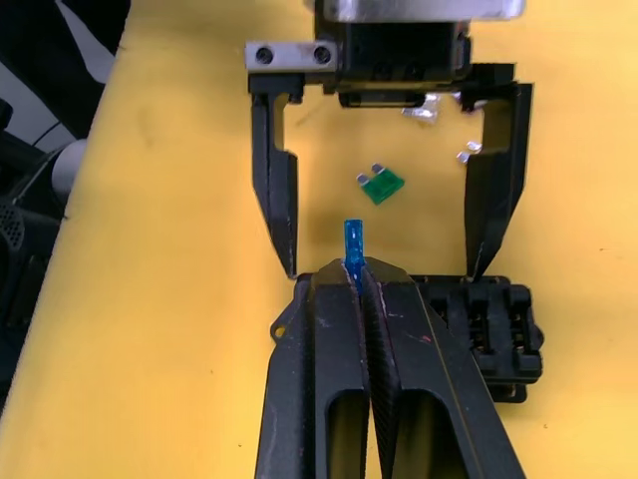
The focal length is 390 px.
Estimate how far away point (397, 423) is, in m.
0.06
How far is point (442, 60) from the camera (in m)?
0.12
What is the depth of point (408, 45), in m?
0.12
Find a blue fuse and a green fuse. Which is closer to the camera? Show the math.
Blue fuse: at (352, 245), depth ≈ 10.2 cm
Green fuse: at (380, 187), depth ≈ 19.5 cm
Comparison: 10.2 < 19.5
Answer: blue fuse
